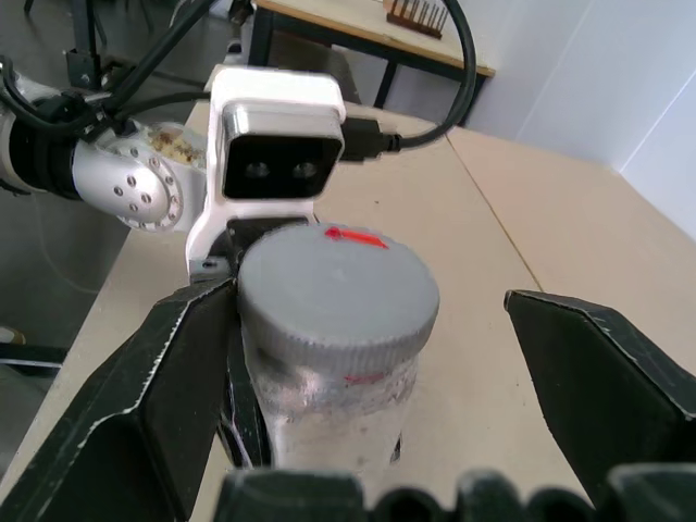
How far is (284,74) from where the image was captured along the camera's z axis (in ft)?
0.491

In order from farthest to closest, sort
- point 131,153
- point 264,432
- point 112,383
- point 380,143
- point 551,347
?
1. point 131,153
2. point 380,143
3. point 264,432
4. point 551,347
5. point 112,383

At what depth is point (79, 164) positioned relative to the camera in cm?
24.3

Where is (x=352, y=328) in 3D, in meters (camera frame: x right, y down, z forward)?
(0.002, 0.014, 0.089)

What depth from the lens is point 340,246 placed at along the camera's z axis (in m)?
0.108

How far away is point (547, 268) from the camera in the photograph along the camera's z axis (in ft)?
1.612

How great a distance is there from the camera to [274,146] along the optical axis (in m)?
0.144

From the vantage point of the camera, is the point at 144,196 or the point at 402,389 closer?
the point at 402,389

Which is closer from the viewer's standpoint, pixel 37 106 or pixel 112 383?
pixel 112 383

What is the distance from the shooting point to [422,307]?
98mm

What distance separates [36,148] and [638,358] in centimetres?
29.8

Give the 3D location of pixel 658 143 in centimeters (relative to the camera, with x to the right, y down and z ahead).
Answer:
(57.1, -21.0, 76.5)

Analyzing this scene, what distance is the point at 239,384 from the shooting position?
12.0 centimetres

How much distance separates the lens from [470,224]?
1.695ft

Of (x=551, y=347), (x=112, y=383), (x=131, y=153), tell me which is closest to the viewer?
(x=112, y=383)

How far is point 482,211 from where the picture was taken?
1.815 feet

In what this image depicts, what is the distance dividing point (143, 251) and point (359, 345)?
0.291m

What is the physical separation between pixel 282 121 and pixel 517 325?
96mm

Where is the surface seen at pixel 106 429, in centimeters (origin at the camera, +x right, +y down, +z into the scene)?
(-3.1, 2.2, 5.5)

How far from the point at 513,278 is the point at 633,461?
412 mm

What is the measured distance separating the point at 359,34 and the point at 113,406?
127.4cm

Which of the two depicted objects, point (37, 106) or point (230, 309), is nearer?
point (230, 309)

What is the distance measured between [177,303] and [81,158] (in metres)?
0.216
